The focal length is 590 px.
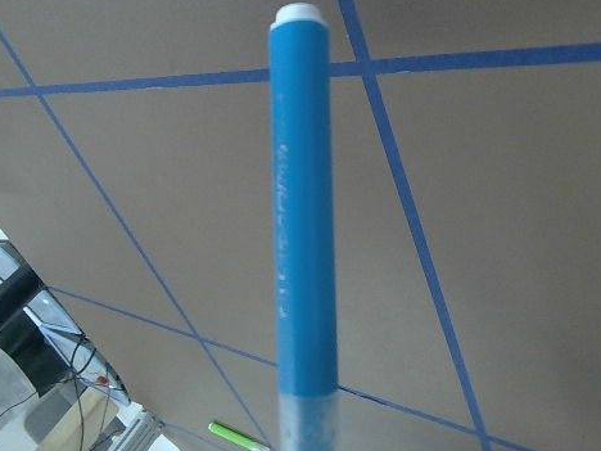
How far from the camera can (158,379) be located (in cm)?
110.4

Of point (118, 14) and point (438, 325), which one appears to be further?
point (438, 325)

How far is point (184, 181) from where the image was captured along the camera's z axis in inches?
22.70

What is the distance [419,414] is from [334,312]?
550 mm

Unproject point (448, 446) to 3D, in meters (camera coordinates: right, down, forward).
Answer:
(0.160, 0.239, 0.668)

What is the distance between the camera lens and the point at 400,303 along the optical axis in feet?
1.736

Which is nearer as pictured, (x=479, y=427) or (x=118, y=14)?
(x=118, y=14)

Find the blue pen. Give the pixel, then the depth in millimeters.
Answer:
[301, 237], 141 millimeters

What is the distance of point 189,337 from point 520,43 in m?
0.674

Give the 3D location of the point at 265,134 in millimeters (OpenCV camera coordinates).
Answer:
(-28, -72, 465)

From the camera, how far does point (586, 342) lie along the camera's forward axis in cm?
44.0

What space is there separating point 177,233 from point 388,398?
0.966 feet

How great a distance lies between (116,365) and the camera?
121.3 centimetres

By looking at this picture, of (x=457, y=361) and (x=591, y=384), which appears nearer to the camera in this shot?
(x=591, y=384)

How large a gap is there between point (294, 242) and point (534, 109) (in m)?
0.240

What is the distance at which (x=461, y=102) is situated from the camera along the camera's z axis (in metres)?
0.352

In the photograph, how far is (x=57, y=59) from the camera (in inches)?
21.35

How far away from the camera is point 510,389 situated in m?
0.533
